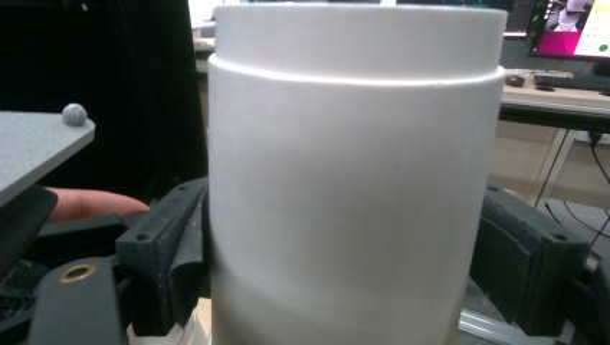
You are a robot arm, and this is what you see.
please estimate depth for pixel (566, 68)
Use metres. Estimated at 1.618 m.
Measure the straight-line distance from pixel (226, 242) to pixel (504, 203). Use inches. About 2.8 in apart.
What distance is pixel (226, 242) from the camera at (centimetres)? Approximately 7.1 cm.
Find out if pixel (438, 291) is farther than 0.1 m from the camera No.
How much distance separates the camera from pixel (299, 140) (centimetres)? It's 5.4 cm away.
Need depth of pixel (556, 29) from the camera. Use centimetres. 136.5 cm from the camera.
